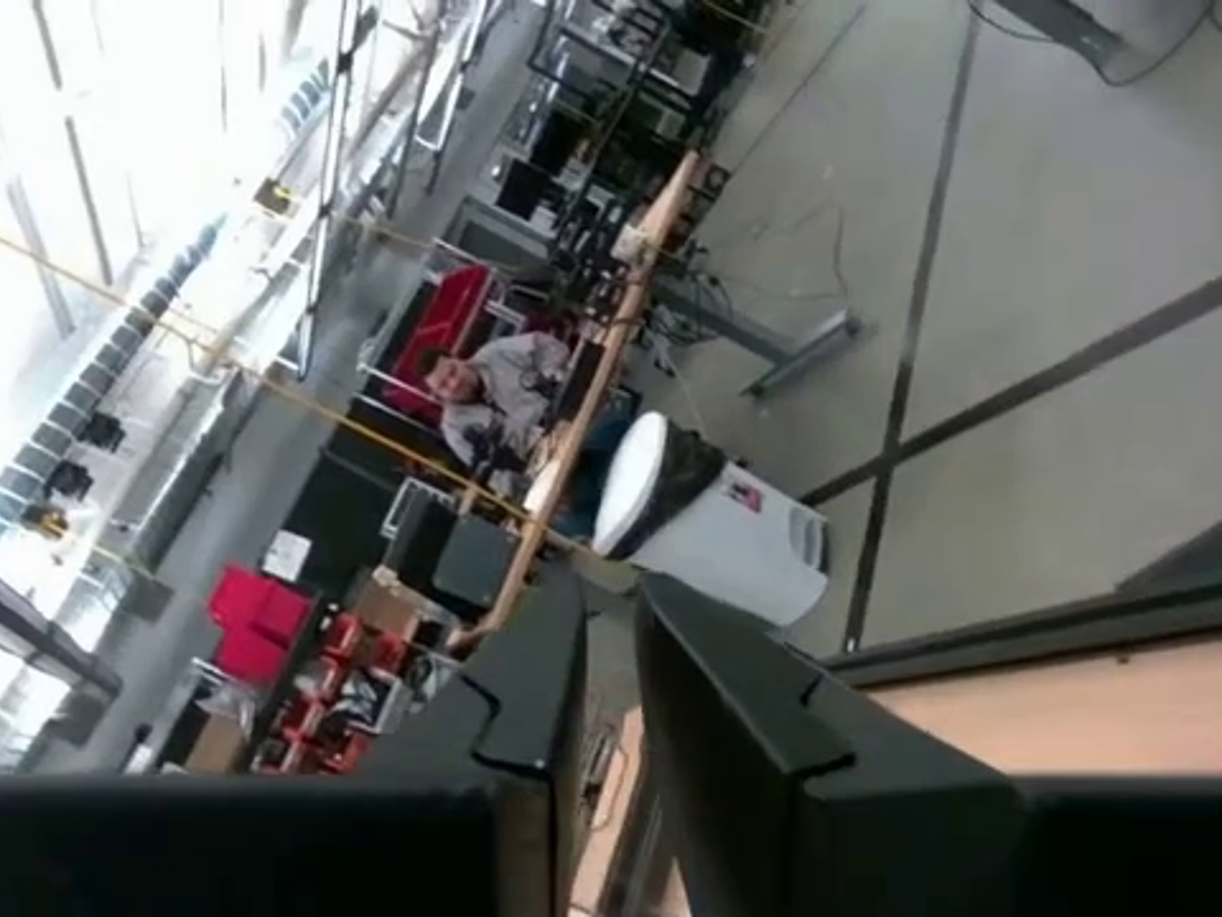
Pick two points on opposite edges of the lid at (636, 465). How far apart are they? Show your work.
Physical size ≈ 42.0 cm
Endpoints: (601, 553), (657, 414)
Apparent size = √((657 - 601)² + (553 - 414)²) = 150 px
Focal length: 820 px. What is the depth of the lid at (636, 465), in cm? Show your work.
Distance = focal length · physical size / apparent size = 820 · 42.0 / 150 = 229.6 cm
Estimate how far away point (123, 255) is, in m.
4.130
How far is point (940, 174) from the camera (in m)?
2.719
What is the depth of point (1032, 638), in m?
0.389
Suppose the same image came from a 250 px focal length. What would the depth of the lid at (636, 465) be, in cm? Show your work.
Distance = focal length · physical size / apparent size = 250 · 42.0 / 150 = 70.0 cm
